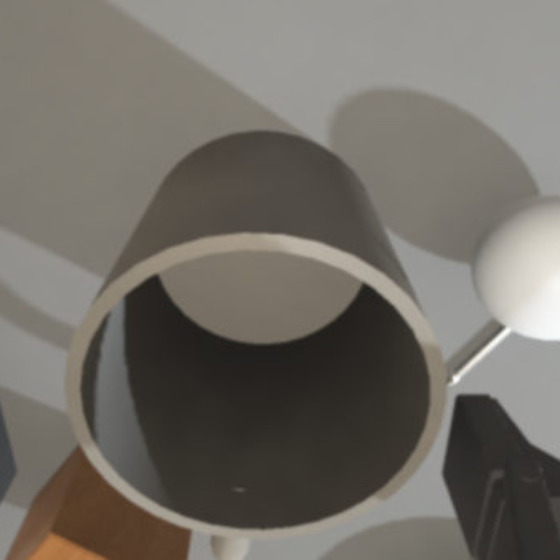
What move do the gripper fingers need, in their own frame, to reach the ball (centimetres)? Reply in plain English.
About 7.9 centimetres right, 3.4 centimetres up and 2.2 centimetres forward.
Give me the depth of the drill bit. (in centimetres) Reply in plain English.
The camera is 19.1 centimetres from the drill bit.
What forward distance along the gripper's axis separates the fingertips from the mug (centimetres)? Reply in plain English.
Still 5.0 centimetres.
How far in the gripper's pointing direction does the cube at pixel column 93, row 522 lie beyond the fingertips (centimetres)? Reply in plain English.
About 2.2 centimetres along the axis.
